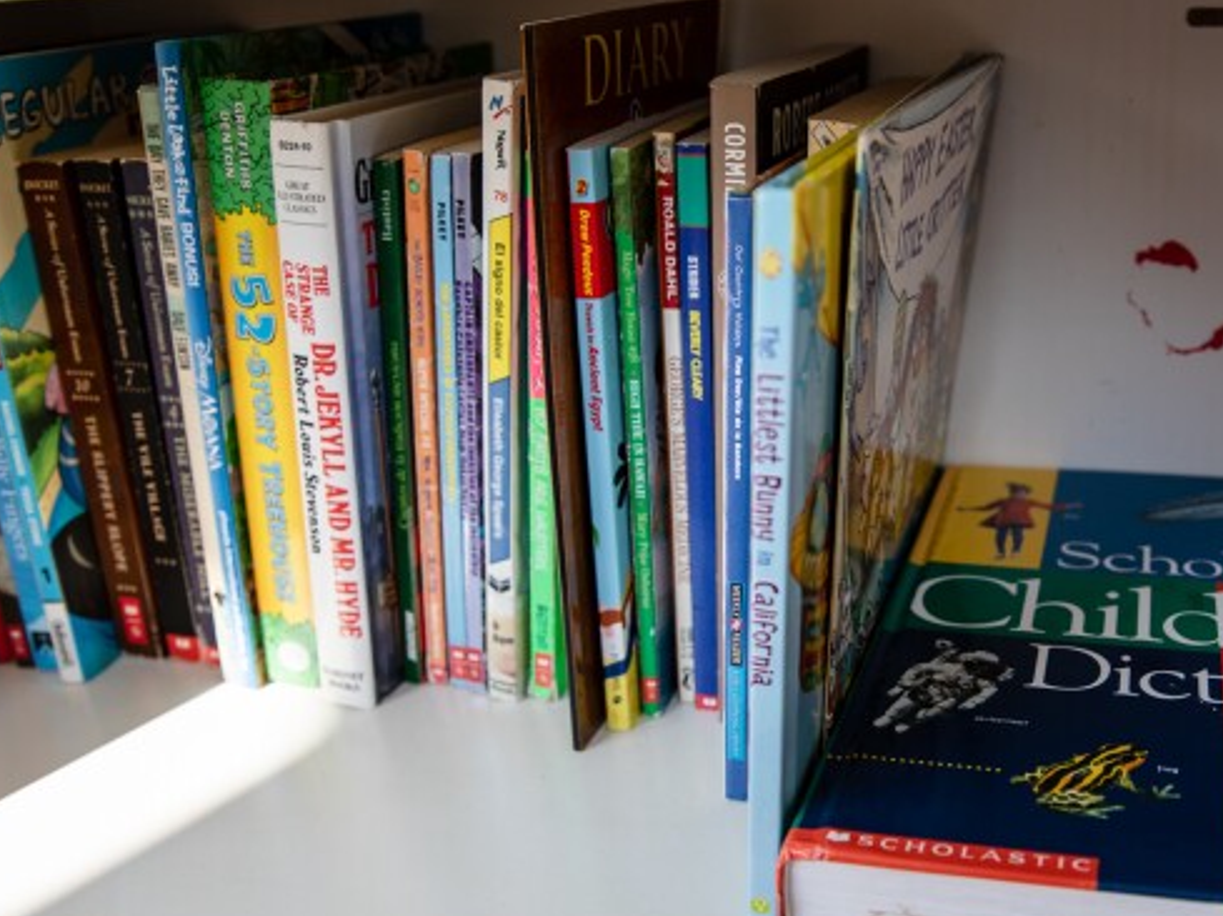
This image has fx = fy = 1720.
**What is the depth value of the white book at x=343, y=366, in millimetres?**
573

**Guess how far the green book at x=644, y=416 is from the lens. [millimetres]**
566

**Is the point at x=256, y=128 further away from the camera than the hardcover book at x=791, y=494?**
yes

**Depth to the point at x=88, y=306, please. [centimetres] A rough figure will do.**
60

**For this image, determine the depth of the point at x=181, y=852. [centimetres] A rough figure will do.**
55

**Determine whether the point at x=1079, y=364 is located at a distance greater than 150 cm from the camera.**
no

